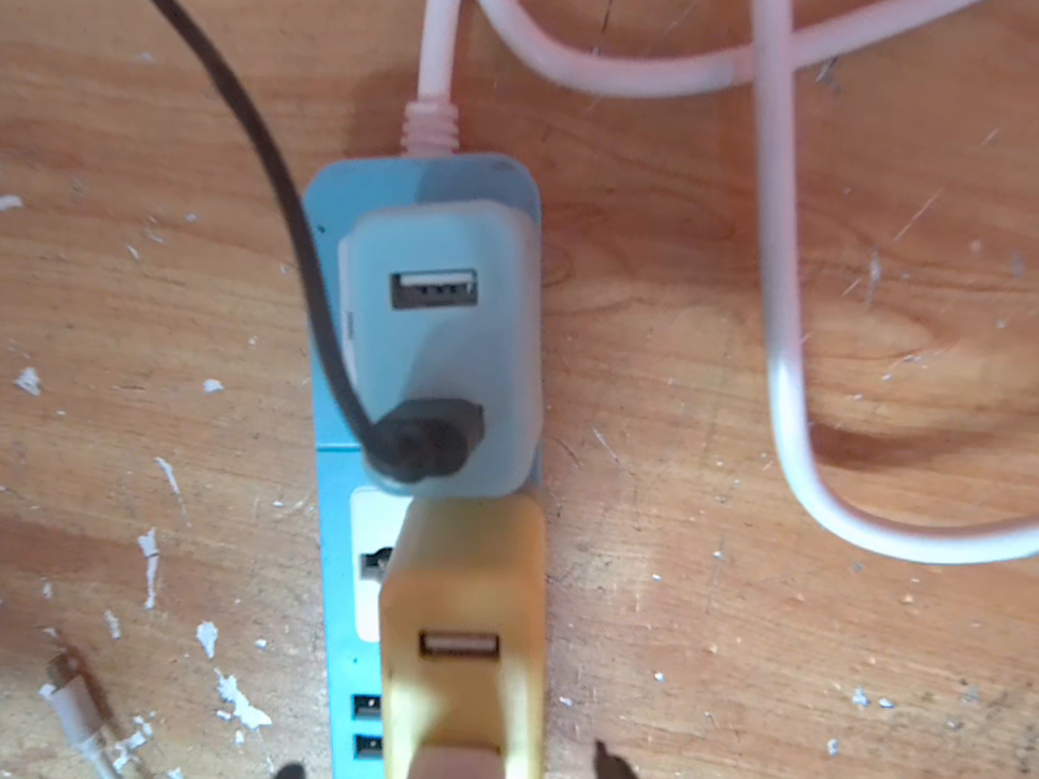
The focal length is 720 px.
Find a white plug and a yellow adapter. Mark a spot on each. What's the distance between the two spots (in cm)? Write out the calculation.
White plug: at (438, 265), depth: about 10.2 cm
Yellow adapter: at (460, 602), depth: about 10.8 cm
Offset in the image plane: about 4.6 cm
Depth offset = 10.8 - 10.2 = 0.6 cm
Distance = sqrt(offset in the image plane^2 + depth offset^2) = sqrt(4.6^2 + 0.6^2) = 4.6 cm
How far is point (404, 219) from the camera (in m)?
0.102
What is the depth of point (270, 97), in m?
0.174
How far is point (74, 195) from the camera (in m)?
0.183
